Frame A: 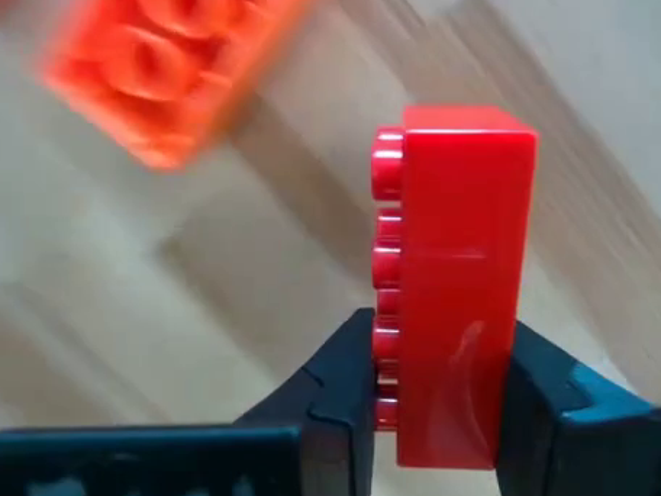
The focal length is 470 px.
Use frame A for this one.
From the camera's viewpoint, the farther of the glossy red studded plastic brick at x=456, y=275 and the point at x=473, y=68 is the point at x=473, y=68.
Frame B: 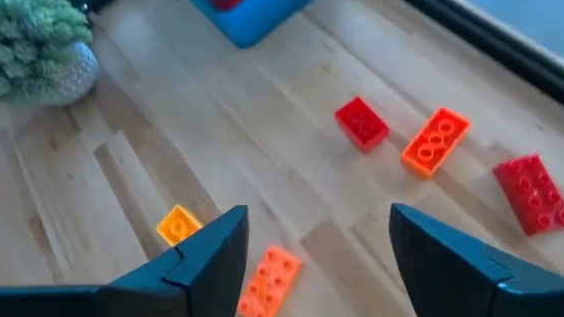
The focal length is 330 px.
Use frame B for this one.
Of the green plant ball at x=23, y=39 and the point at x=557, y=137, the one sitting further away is the green plant ball at x=23, y=39.
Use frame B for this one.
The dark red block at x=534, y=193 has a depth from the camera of 26.4 centimetres.
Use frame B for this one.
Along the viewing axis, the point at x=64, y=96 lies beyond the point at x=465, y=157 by 10.0 centimetres.
